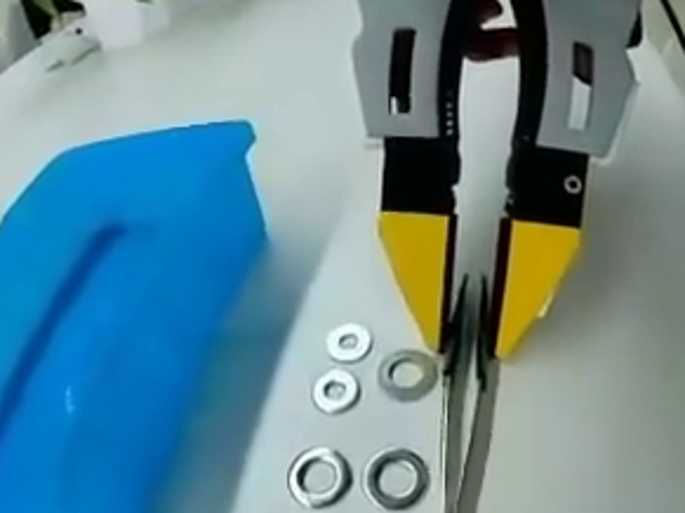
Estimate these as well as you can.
> From this vantage point, how far off is the spot at x=300, y=182, in meters? Roughly is fine. Answer in JSON.
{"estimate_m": 0.25}
> The blue container at x=62, y=361: more than 0.31 m from the lens or not? Answer in JSON.
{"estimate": false}
> Give me the range from the camera to the washers at x=382, y=462. I need it in meters. Roughly is fine. Answer in JSON.
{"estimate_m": 0.14}
> Between the tweezers at x=464, y=429 and the spot at x=41, y=420, how much farther out is the latter, in meters? Roughly is fine. Answer in JSON.
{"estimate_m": 0.03}
> What depth would a depth sensor at the camera report for the spot at x=354, y=24, in meters? Roughly is fine. Answer in JSON.
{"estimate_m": 0.44}
> How far is the spot at x=599, y=144 from where the picture was taken, in meters? Roughly is fine. Answer in JSON.
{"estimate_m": 0.13}
> How far from the camera would you say the spot at x=95, y=372 is, in meters? Roughly is fine. Answer in JSON.
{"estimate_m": 0.12}
